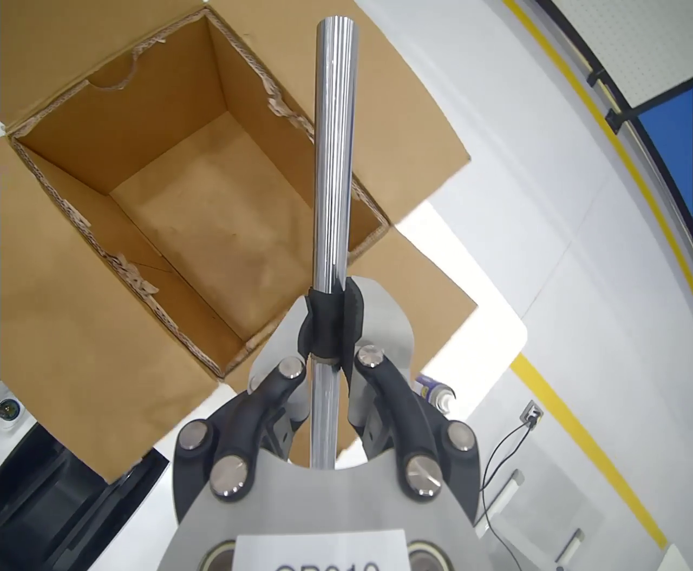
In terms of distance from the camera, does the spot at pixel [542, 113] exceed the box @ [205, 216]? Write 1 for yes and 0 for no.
1

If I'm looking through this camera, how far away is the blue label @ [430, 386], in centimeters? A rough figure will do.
37 centimeters

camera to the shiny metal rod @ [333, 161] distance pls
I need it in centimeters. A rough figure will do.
10 centimeters

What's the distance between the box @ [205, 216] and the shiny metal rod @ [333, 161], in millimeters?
347 millimeters

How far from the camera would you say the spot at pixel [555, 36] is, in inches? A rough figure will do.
55 inches

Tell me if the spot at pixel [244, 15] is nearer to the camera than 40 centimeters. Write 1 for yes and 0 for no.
1

